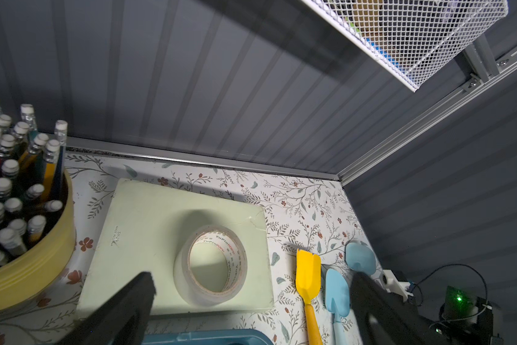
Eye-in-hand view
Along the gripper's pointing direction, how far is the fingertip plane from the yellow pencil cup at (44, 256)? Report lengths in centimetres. 5.8 cm
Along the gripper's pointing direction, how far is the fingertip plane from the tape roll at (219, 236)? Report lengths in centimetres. 17.8 cm
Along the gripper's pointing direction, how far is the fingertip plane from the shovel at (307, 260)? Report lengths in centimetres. 25.4 cm
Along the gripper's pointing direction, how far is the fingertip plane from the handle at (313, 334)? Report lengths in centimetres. 14.0 cm
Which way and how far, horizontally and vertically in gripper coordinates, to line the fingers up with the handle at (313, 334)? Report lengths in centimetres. right by 11.3 cm; down by 33.6 cm
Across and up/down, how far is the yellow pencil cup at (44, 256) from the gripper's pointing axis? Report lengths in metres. left by 0.173 m; down by 0.053 m
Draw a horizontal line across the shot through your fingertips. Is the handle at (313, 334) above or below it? below
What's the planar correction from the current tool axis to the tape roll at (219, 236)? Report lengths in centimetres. left by 4.9 cm; down by 15.1 cm
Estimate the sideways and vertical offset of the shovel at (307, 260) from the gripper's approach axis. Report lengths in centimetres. right by 12.5 cm; down by 29.3 cm
